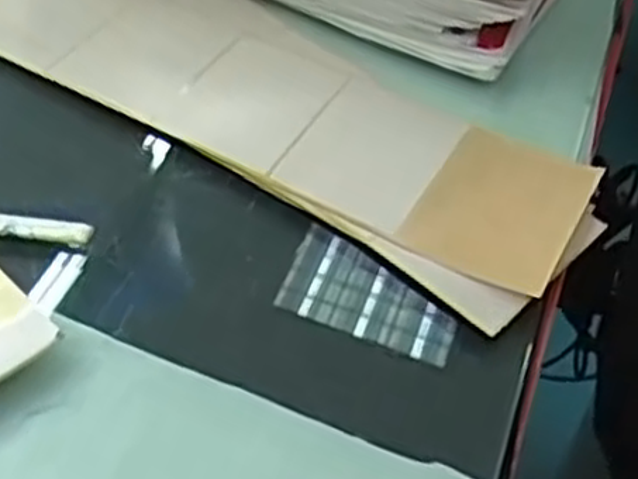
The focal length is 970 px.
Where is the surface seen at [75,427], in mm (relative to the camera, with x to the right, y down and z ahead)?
(-92, 71, 364)

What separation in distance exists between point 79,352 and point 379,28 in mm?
253

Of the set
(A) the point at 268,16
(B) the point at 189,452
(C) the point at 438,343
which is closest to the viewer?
(B) the point at 189,452

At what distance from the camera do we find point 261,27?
0.538 m

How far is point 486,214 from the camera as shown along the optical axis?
1.485 ft

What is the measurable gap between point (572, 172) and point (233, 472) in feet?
0.718

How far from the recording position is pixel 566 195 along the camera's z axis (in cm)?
46.3

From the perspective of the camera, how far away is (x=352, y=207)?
1.906 feet

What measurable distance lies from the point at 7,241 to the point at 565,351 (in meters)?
0.619

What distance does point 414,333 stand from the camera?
420 mm

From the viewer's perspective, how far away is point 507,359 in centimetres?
40.8

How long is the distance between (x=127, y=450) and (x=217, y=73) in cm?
24.7

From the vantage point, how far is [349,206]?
58.1 cm

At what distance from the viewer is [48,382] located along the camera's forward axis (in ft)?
1.223

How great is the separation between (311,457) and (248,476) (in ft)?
0.084

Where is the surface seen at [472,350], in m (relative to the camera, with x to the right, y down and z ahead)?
(0.063, 0.046, 0.413)

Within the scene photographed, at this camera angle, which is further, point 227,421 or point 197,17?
point 197,17

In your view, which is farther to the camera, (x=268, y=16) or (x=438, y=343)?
(x=268, y=16)

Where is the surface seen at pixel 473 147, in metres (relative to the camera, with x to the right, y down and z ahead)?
(0.074, -0.044, 0.468)

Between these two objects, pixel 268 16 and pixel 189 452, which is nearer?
pixel 189 452

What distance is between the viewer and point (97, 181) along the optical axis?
0.467 metres

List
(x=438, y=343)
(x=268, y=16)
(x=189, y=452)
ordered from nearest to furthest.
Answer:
1. (x=189, y=452)
2. (x=438, y=343)
3. (x=268, y=16)

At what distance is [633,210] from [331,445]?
0.599 metres
